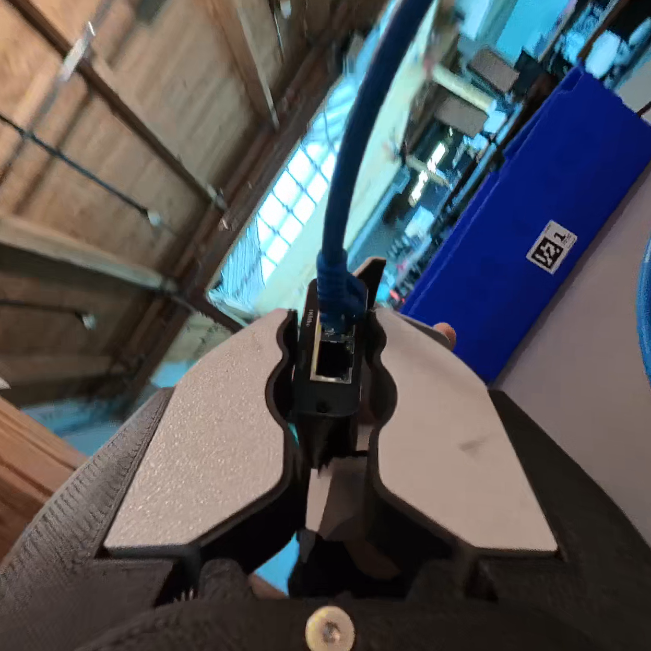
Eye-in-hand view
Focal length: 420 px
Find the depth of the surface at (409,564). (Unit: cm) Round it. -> 7 centimetres
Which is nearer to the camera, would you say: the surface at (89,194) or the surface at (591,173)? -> the surface at (591,173)
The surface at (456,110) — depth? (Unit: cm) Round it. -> 282 centimetres
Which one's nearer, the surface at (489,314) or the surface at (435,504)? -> the surface at (435,504)
